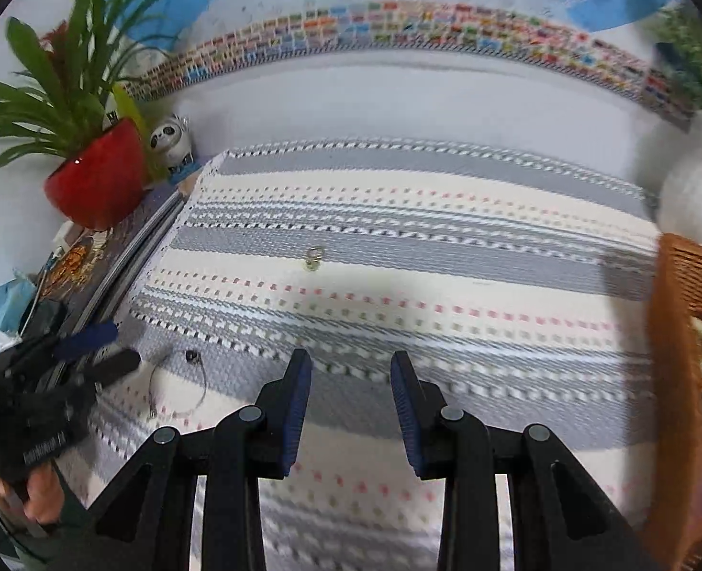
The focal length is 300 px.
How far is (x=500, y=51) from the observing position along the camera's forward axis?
0.657 ft

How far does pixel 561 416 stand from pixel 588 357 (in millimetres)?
51

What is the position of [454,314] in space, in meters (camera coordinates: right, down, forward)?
(0.072, 0.020, 0.194)

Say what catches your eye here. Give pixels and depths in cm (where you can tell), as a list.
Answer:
- small gold-coloured earring (313,258): 24.3 cm
- brown wicker basket (677,309)
- red pot (96,183)

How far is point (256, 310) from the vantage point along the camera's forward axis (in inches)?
8.66

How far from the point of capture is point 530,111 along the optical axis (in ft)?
0.79

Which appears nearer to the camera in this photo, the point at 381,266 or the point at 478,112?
the point at 381,266

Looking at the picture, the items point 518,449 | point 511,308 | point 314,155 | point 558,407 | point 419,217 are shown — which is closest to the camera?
point 518,449

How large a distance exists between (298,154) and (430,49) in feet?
0.66

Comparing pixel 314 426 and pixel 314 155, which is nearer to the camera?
pixel 314 426

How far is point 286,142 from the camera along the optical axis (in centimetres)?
34.4

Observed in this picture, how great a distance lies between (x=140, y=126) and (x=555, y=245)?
581 mm

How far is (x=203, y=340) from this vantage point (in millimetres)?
211

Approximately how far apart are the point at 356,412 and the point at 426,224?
0.17m

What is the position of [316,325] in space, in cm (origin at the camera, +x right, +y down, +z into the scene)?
(-2.5, 2.8, 20.5)

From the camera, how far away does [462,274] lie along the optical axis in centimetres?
21.2

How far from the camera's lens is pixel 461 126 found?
289 mm

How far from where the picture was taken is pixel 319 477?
0.14 m
